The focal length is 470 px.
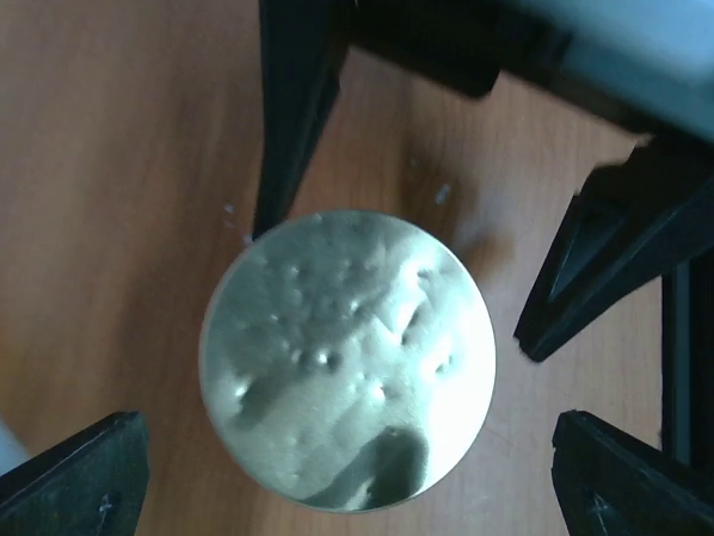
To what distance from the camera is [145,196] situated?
7.46 inches

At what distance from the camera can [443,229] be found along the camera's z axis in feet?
0.69

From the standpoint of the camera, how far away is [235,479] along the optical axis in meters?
0.17

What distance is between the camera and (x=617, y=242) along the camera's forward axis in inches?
5.36

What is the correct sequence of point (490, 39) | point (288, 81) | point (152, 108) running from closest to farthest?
point (288, 81), point (490, 39), point (152, 108)

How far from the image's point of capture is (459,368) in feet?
0.43

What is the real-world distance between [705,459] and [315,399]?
0.20 meters

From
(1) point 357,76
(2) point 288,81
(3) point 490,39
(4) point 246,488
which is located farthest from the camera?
(1) point 357,76

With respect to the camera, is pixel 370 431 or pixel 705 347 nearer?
pixel 370 431

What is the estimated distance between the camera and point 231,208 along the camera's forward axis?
0.641 feet

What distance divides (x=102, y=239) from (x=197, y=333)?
0.176ft

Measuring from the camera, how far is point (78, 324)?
0.573 ft

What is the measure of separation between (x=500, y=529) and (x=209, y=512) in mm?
116

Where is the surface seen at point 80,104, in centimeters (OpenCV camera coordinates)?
(-11.5, -6.8, 19.2)

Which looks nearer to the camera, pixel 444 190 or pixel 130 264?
pixel 130 264

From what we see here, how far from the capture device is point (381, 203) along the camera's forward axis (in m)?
0.21

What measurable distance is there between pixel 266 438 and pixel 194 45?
0.17 meters

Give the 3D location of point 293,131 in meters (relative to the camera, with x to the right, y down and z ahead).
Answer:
(-0.017, -0.036, 0.125)

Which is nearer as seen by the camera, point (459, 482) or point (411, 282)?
point (411, 282)

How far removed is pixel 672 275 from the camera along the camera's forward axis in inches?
9.09

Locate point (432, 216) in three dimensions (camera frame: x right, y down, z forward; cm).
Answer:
(3.4, -2.3, 21.2)

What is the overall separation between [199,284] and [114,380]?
48mm

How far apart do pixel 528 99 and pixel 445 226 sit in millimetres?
83
